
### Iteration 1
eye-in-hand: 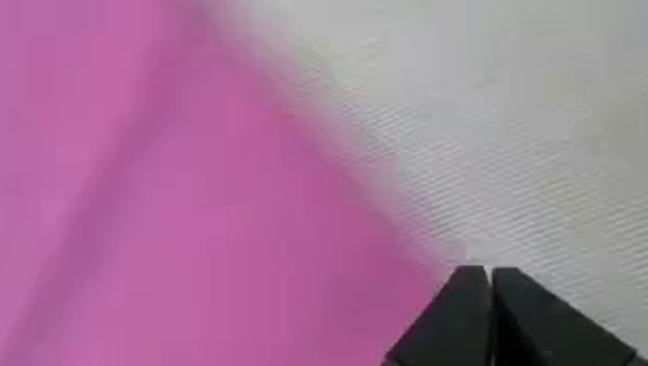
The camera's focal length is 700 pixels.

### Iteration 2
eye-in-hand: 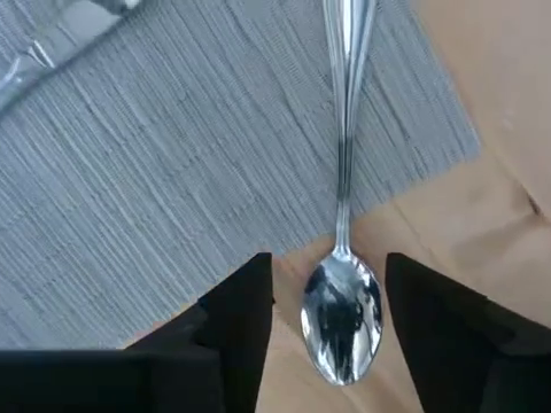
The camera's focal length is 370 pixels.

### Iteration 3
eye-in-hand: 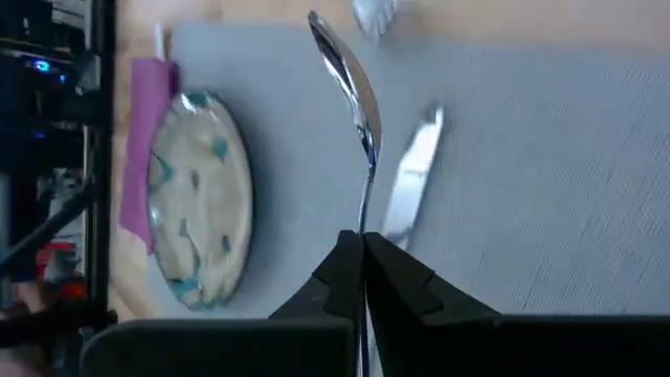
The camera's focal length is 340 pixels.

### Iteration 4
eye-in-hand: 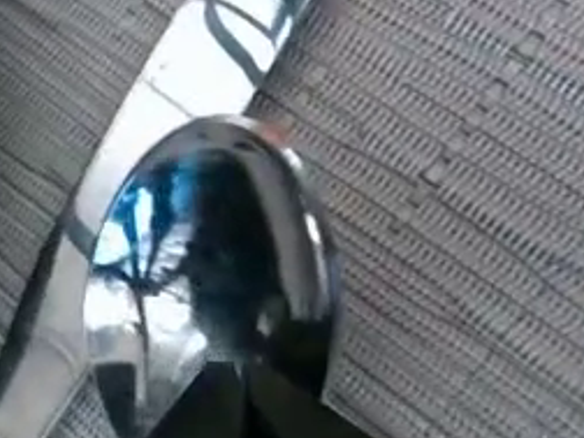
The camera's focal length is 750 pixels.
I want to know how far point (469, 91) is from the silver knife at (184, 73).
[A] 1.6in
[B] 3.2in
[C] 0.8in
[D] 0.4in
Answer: [A]
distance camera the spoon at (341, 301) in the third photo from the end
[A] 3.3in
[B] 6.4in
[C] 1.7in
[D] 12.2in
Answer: [B]
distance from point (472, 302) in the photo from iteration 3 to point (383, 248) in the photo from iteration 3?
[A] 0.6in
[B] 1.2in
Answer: [B]
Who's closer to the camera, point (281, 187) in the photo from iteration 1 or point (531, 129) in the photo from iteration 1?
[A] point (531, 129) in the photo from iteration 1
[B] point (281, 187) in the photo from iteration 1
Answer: [A]
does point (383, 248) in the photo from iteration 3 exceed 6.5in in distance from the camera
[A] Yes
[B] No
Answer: [B]
